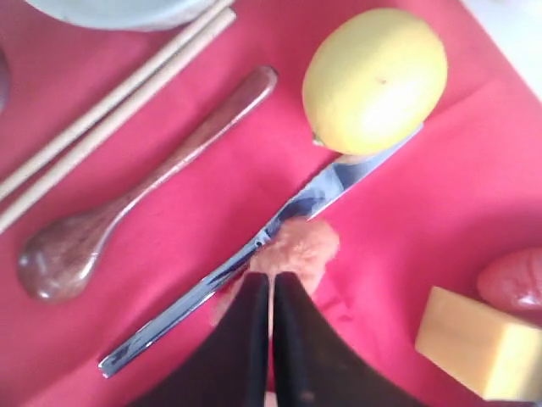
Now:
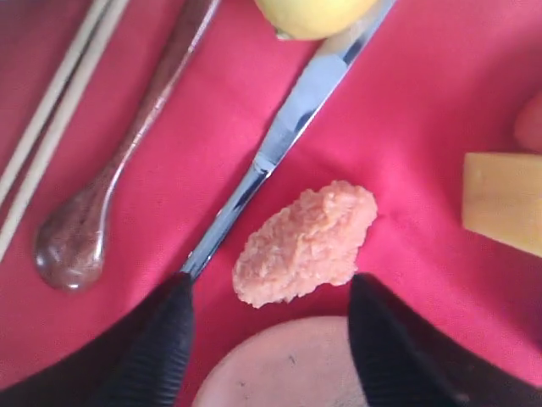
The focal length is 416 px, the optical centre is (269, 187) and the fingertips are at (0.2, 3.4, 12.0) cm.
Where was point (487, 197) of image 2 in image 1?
[441, 329]
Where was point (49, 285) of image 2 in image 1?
[24, 287]
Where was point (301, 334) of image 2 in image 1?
out of view
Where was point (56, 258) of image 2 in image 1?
[43, 265]
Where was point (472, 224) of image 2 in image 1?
[424, 348]
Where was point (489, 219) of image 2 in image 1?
[439, 348]
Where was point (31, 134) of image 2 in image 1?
[58, 145]
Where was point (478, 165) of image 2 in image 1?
[441, 298]
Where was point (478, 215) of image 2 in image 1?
[430, 342]
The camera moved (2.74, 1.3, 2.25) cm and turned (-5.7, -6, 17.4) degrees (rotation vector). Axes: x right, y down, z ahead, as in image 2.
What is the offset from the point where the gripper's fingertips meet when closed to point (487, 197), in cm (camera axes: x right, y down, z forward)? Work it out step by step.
Match in image 1: (441, 329)
Lens distortion: small
With the camera's turn undone = (441, 329) rotated by (5.7, 6, -17.4) degrees = (520, 225)
Disparity in x = 520 - 487 = 33 px
Pixels from centre = 520 - 269 = 251 px
Depth = (focal length · move right - pixels from centre · move ahead) / disparity = (416 · 2.74 - 251 · 2.25) / 33 = (1139.84 - 564.75) / 33 = 575.09 / 33 = 17.4 cm
Right of the camera = (x - centre x) · depth / focal length = (487 - 269) · 17.4 / 416 = 9.1 cm
Down from the camera = (y - centre y) · depth / focal length = (197 - 187) · 17.4 / 416 = 0.4 cm
Offset = (right, down, depth) - fingertips = (9.1, 0.4, 17.4) - (0.2, 3.4, 12.0) = (8.9, -3.0, 5.4) cm
Between the fingers? no
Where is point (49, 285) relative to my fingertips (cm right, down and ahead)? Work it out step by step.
Match in image 1: (24, 287)
Lens distortion: small
With the camera's turn undone = (24, 287) rotated by (5.7, 6, -17.4) degrees = (115, 298)
Disparity in x = 115 - 49 = 66 px
Pixels from centre = 115 - 269 = -154 px
Depth = (focal length · move right - pixels from centre · move ahead) / disparity = (416 · 2.74 - (-154) · 2.25) / 66 = (1139.84 - (-346.5)) / 66 = 1486.34 / 66 = 22.5 cm
Right of the camera ≈ -11.7 cm
Down from the camera ≈ 5.3 cm
Offset = (right, down, depth) - fingertips = (-11.7, 5.3, 22.5) - (0.2, 3.4, 12.0) = (-11.9, 1.9, 10.5) cm
Between the fingers? no
